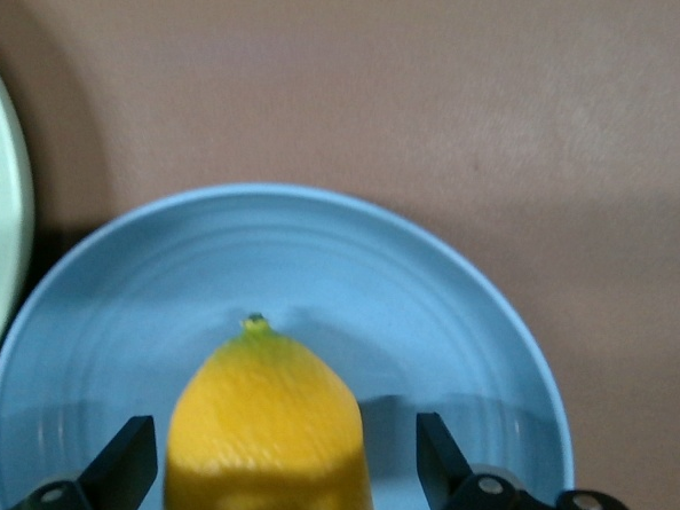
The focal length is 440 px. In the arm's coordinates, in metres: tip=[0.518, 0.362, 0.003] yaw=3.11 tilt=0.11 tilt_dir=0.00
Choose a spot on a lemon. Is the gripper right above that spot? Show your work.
Lemon: pixel (266, 442)
Where the gripper would land: (287, 420)
Error right in the image ≈ 0.003 m
Error up in the image ≈ 0.019 m, ignoring height (the point only appears below the landing spot because of the viewpoint)
Image right, in the arm's axes = (cos(yaw), sin(yaw)) = (cos(3.11), sin(3.11)) = (-1.000, 0.032)
Image up, in the arm's axes = (-sin(yaw), cos(yaw)) = (-0.032, -1.000)
Move = error right × image right + error up × image up = 0.003 × (-1.000, 0.032) + 0.019 × (-0.032, -1.000) = (-0.004, -0.019) m
Target = tip + move = (0.518, 0.362) + (-0.004, -0.019) = (0.514, 0.343) m
Length of the move = √((-0.004)² + (-0.019)²) = 0.019 m
Lined up (within 0.02 m)? 0.019 < 0.02, so yes
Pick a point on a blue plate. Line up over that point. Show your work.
Blue plate: pixel (111, 336)
Where the gripper would land: (287, 420)
Error right in the image ≈ -0.061 m
Error up in the image ≈ 0.033 m
Image right, in the arm's axes = (cos(yaw), sin(yaw)) = (cos(3.11), sin(3.11)) = (-1.000, 0.032)
Image up, in the arm's axes = (-sin(yaw), cos(yaw)) = (-0.032, -1.000)
Move = error right × image right + error up × image up = -0.061 × (-1.000, 0.032) + 0.033 × (-0.032, -1.000) = (0.060, -0.035) m
Target = tip + move = (0.518, 0.362) + (0.060, -0.035) = (0.578, 0.327) m
Length of the move = √(0.060² + (-0.035)²) = 0.069 m
Already lined up (within 0.02 m)? 0.069 ≥ 0.02, so no
